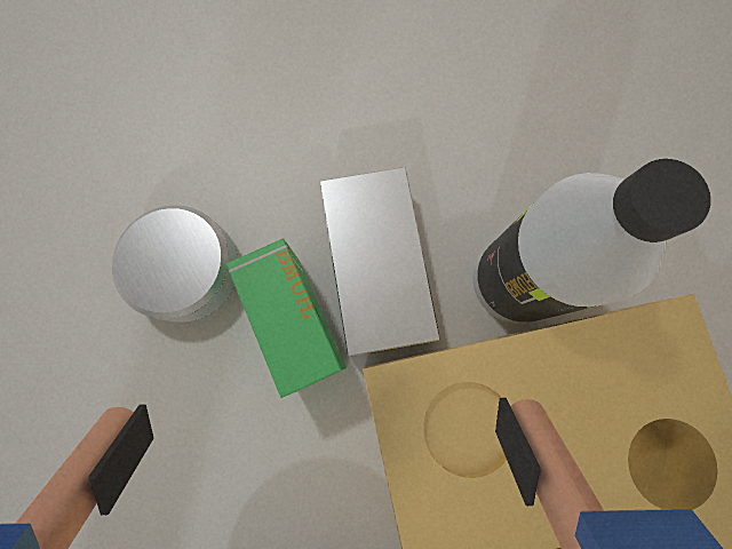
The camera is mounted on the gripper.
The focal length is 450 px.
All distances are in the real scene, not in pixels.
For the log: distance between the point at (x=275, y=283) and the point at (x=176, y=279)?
83 mm
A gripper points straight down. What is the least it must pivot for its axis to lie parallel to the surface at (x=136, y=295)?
89°
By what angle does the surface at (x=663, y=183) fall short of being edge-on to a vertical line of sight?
90°
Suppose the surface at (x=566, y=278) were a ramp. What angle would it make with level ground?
61°
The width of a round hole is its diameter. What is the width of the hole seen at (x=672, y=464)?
50 mm
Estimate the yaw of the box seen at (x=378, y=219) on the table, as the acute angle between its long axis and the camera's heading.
6°
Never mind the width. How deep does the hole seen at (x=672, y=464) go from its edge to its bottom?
44 mm
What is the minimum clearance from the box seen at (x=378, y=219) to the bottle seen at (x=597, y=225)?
40 mm
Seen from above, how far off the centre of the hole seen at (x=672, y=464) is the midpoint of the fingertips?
189 mm
